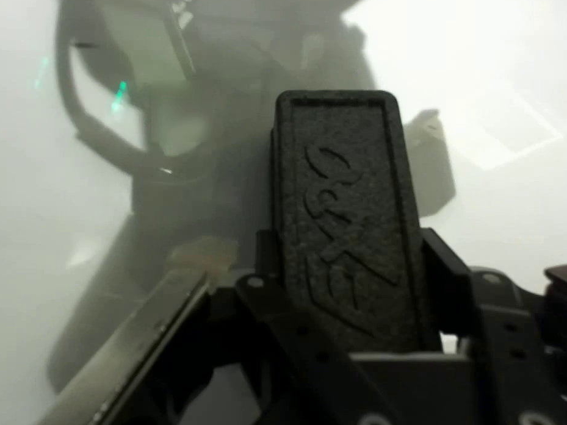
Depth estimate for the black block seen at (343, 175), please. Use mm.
170
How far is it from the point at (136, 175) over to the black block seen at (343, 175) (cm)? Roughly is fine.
9
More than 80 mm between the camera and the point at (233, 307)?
yes
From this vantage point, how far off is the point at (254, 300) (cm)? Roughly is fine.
11
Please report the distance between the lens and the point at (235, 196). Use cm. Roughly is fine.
20
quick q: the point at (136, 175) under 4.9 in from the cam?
no
